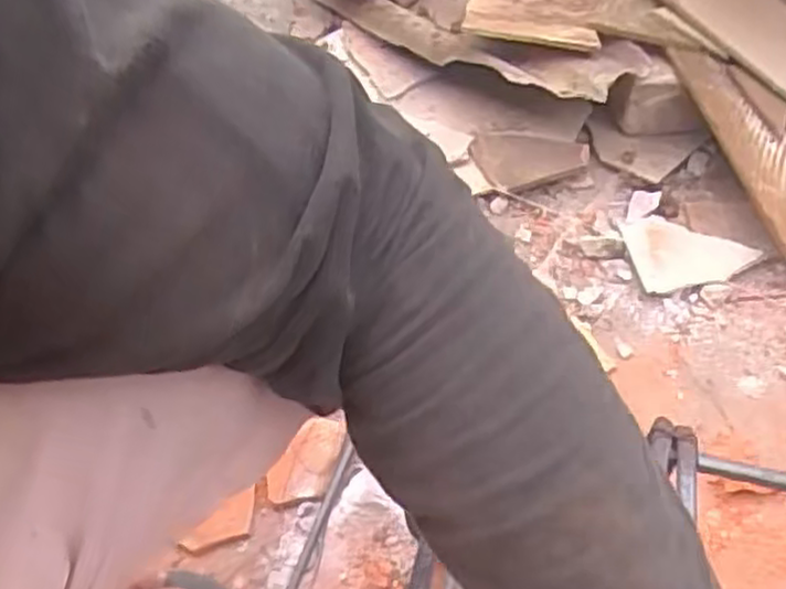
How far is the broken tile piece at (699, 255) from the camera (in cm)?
77.7
